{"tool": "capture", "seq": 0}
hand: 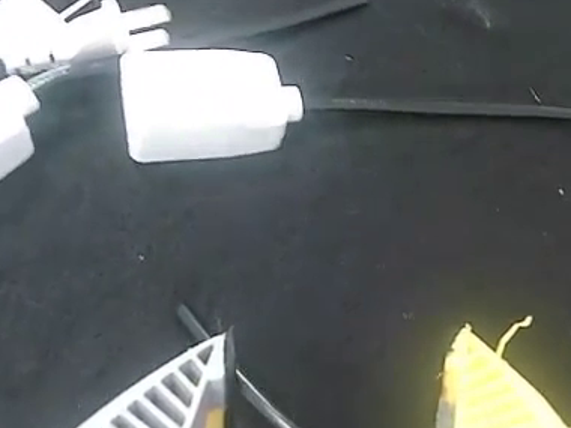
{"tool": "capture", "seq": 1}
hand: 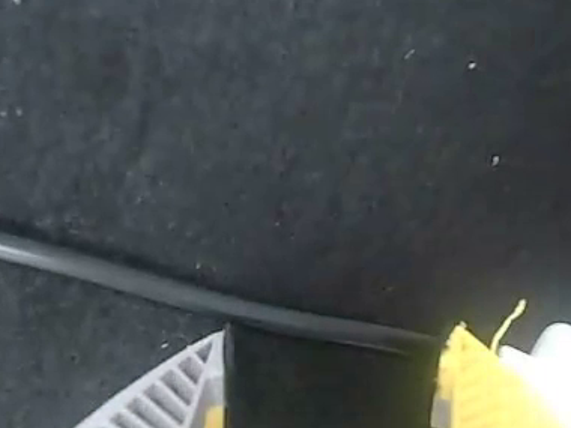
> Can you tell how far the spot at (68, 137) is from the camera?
118mm
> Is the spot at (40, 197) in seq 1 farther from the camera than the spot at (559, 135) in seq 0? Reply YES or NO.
NO
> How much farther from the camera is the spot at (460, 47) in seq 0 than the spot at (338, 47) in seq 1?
157mm
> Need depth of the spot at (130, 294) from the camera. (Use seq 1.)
124mm
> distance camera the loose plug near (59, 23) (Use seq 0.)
234mm
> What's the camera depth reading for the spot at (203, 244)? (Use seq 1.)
123mm
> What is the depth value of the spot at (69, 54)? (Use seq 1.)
117mm
